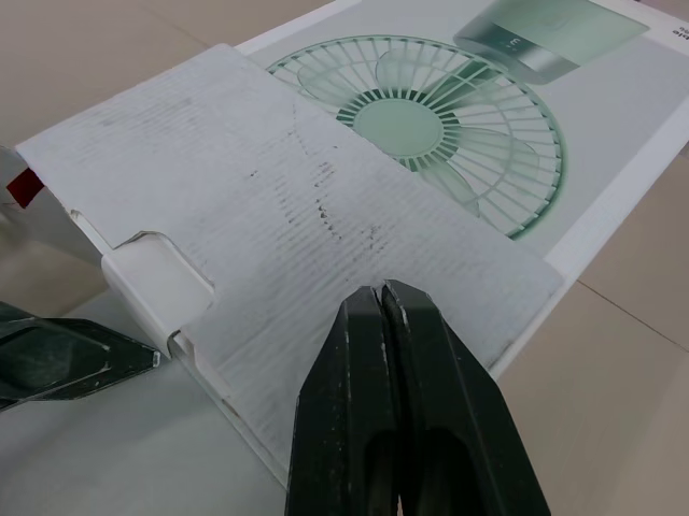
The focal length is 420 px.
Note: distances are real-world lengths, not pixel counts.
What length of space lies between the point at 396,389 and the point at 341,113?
104 millimetres

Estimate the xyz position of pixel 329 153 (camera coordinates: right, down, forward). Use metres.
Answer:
(-0.004, -0.033, 0.131)

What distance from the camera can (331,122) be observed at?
0.138 m

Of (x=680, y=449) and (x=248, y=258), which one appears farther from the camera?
(x=680, y=449)

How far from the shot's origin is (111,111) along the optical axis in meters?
0.140

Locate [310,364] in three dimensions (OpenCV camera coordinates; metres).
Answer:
(-0.007, 0.024, 0.094)

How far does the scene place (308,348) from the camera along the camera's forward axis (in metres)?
0.096

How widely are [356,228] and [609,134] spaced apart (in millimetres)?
99

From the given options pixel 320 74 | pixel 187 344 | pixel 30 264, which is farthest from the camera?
pixel 30 264

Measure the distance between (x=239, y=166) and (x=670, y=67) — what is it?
0.178 meters

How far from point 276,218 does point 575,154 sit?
3.93 inches

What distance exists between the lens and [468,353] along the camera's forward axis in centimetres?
7.2

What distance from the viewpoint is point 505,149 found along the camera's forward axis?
0.135m

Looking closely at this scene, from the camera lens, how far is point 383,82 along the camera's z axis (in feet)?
0.505

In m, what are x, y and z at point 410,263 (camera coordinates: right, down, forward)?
(0.017, 0.001, 0.109)

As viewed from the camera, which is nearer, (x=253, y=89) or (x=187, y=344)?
(x=187, y=344)

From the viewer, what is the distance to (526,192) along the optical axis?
0.125 metres

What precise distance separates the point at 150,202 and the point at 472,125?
0.106 m

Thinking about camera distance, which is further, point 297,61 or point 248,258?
point 297,61

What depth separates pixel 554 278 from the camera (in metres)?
0.107

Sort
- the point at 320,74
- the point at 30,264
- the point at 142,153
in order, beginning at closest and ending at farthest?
the point at 142,153, the point at 320,74, the point at 30,264

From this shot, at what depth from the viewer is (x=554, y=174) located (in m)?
0.130
